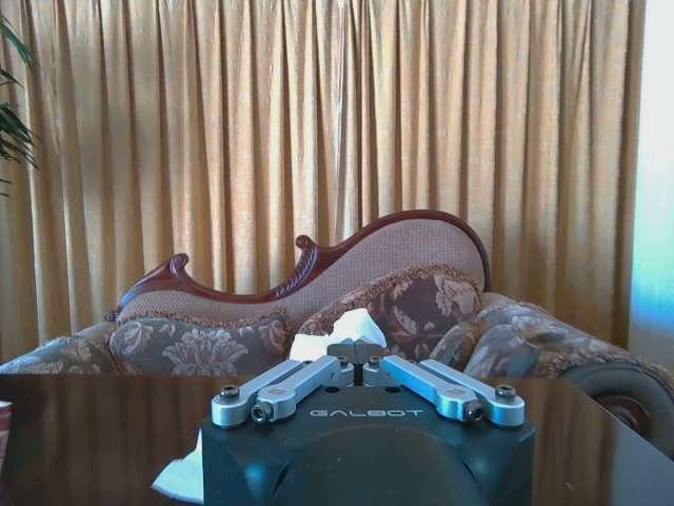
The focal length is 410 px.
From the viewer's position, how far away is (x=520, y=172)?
7.516ft

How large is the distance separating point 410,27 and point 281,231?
1.328m

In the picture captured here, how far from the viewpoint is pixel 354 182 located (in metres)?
2.303

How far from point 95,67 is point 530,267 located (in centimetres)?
269.3

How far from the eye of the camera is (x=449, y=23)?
225.0 cm

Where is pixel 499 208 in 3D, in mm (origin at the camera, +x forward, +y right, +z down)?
(2320, 943, -268)

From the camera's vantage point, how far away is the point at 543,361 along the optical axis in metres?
0.979

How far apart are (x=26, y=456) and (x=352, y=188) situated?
6.578 ft

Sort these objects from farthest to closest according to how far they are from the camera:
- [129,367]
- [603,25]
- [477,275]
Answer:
[603,25] > [477,275] > [129,367]

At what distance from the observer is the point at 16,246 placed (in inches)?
93.49

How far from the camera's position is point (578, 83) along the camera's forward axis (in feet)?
7.419

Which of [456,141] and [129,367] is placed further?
[456,141]

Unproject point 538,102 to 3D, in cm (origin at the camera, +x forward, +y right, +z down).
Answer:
(227.2, 114.3, -84.9)

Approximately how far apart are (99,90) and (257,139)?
0.930m

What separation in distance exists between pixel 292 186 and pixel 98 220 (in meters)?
1.143

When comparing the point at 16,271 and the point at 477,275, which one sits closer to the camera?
the point at 477,275

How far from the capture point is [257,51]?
7.402ft

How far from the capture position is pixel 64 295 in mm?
2407

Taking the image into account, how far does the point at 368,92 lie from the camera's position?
2279mm

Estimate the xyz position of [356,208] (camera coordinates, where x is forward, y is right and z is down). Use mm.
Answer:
(2319, 134, -267)

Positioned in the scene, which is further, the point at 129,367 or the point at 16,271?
the point at 16,271

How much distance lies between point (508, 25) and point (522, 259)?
50.85 inches

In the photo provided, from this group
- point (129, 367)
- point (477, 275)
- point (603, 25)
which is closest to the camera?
point (129, 367)
